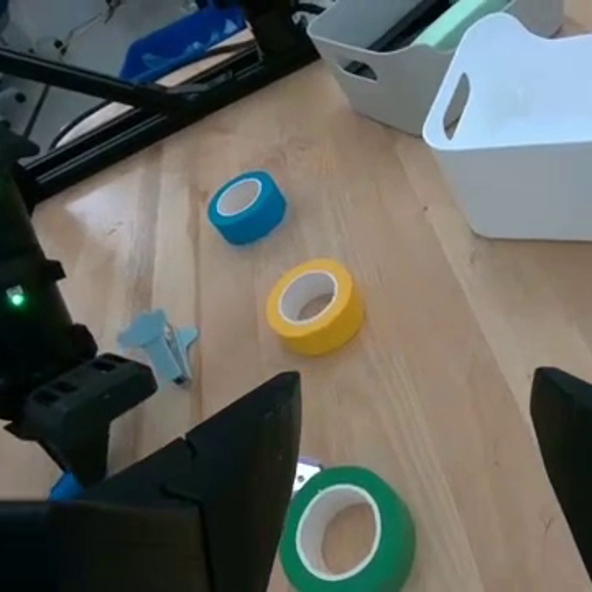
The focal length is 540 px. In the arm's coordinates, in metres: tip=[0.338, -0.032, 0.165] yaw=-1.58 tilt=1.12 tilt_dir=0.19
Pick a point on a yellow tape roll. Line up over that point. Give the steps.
Yellow tape roll: at (316, 334)
Going straight down, the gripper lands at: (538, 583)
Gap right in the image: about -0.101 m
Gap up in the image: about 0.142 m
Image right, in the arm's axes = (cos(yaw), sin(yaw)) = (cos(-1.58), sin(-1.58)) = (-0.009, -1.000)
Image up, in the arm's axes = (-sin(yaw), cos(yaw)) = (1.000, -0.009)
Move = gap right * image right + gap up * image up = -0.101 * (-0.009, -1.000) + 0.142 * (1.000, -0.009) = (0.143, 0.100) m
Goal = tip + move = (0.338, -0.032) + (0.143, 0.100) = (0.481, 0.068) m
Distance to move = sqrt(0.143^2 + 0.100^2) = 0.174 m
Lined up already (within 0.02 m)? 0.174 >= 0.02, so no
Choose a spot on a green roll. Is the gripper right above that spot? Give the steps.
Green roll: at (341, 487)
Going straight down, the gripper lands at: (538, 583)
Gap right in the image: about -0.081 m
Gap up in the image: about 0.043 m
Image right, in the arm's axes = (cos(yaw), sin(yaw)) = (cos(-1.58), sin(-1.58)) = (-0.009, -1.000)
Image up, in the arm's axes = (-sin(yaw), cos(yaw)) = (1.000, -0.009)
Move = gap right * image right + gap up * image up = -0.081 * (-0.009, -1.000) + 0.043 * (1.000, -0.009) = (0.044, 0.081) m
Goal = tip + move = (0.338, -0.032) + (0.044, 0.081) = (0.382, 0.049) m
Distance to move = sqrt(0.044^2 + 0.081^2) = 0.092 m
Lined up (within 0.02 m)? 0.092 >= 0.02, so no
